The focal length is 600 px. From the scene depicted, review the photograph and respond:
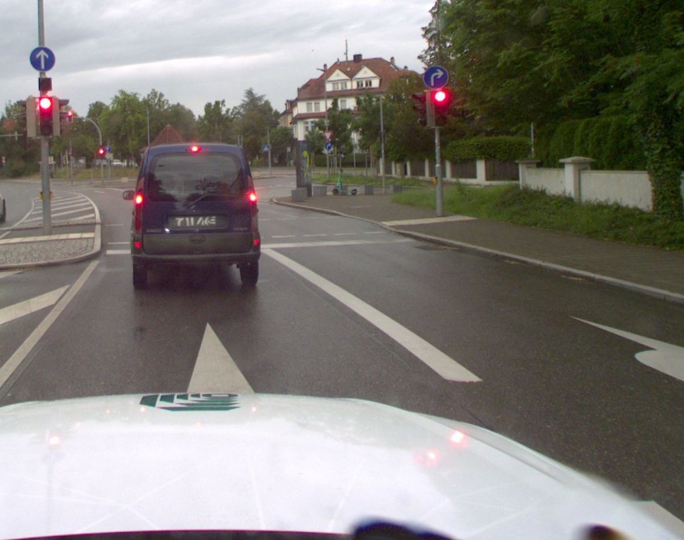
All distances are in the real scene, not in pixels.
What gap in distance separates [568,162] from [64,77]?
11.3 metres

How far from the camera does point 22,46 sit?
1174cm

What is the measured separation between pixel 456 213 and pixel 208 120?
63.6m

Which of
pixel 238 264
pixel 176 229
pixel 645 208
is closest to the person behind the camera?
pixel 176 229

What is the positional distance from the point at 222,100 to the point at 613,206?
67982 mm

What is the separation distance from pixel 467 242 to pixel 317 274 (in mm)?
3672

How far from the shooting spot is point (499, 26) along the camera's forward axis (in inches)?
692

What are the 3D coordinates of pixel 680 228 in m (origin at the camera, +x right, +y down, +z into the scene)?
(4.83, -0.75, 10.72)

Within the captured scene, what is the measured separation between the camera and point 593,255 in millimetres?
9833

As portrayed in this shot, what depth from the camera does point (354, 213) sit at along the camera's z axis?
18.1m

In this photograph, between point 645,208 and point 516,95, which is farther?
point 516,95

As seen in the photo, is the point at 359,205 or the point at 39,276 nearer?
the point at 39,276

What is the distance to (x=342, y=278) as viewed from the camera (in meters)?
8.32

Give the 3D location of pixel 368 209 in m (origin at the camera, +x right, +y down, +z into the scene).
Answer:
(0.60, -1.82, 18.83)

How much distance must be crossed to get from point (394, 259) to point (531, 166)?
25.7 feet

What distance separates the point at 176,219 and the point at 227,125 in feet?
231

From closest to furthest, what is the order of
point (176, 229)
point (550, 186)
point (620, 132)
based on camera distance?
point (176, 229)
point (620, 132)
point (550, 186)

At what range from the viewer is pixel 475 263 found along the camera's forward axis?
9702mm

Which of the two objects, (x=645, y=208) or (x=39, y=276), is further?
(x=645, y=208)

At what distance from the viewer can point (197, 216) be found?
7.02 metres

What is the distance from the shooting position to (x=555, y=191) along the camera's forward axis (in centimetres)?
1533

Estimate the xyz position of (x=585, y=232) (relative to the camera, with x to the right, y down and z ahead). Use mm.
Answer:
(4046, -751, 12157)

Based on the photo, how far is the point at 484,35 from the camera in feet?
51.5
